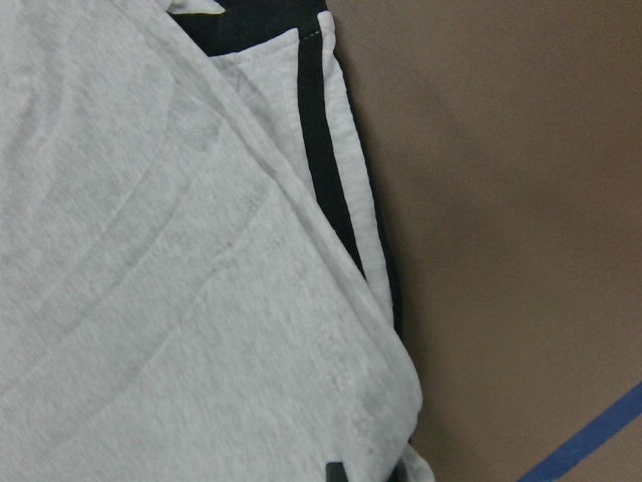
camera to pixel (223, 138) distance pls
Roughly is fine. 228 mm.
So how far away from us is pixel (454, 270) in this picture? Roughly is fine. 210 mm.
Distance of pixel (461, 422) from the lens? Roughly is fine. 209 mm.
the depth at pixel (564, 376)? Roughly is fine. 201 mm.
